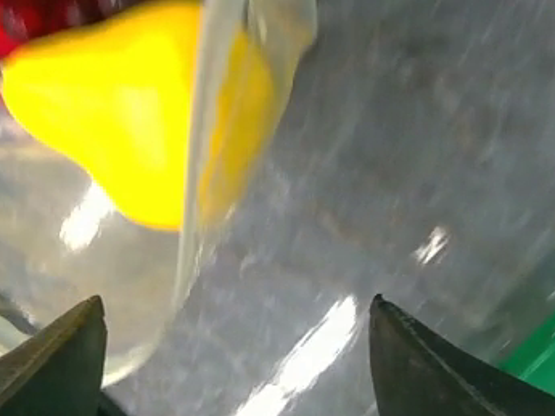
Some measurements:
For the fingertips to be even with the yellow mango-like fruit @ (98, 92), the arm must advance 3 in.
Relative to my fingers, the yellow mango-like fruit @ (98, 92) is on my left.
